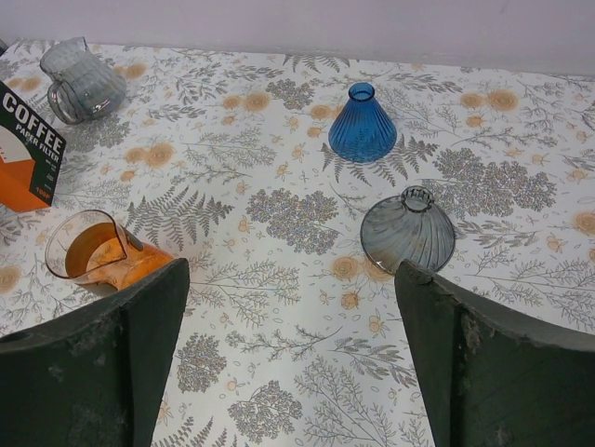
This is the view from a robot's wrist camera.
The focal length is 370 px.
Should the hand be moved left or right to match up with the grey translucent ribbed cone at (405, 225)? right
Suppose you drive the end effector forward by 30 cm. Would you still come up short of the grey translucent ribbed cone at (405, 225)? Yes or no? no
